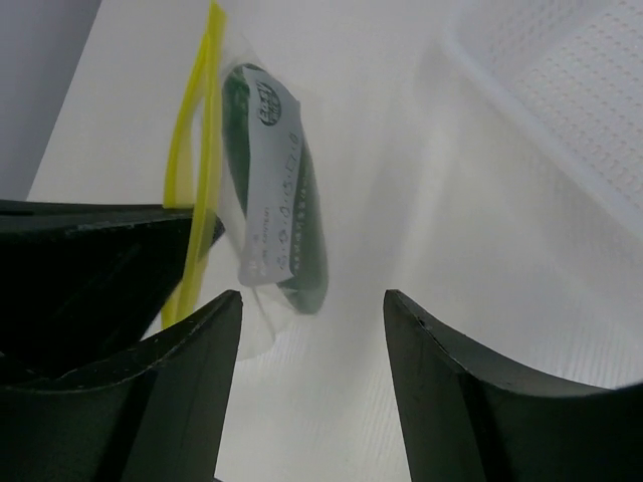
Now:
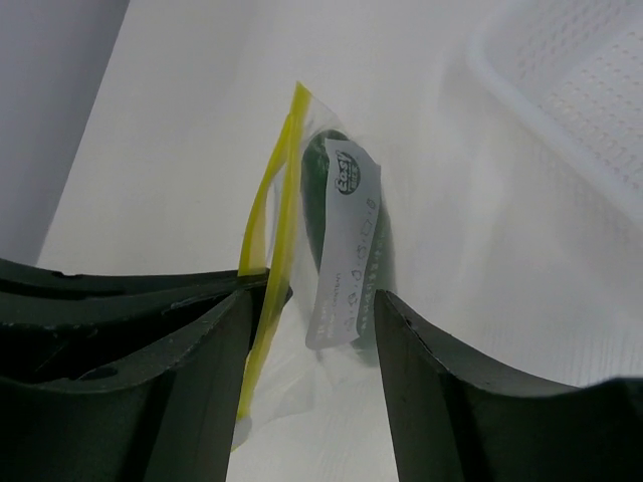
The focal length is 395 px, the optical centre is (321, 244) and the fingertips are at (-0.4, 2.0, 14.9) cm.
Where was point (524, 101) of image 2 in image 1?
[492, 80]
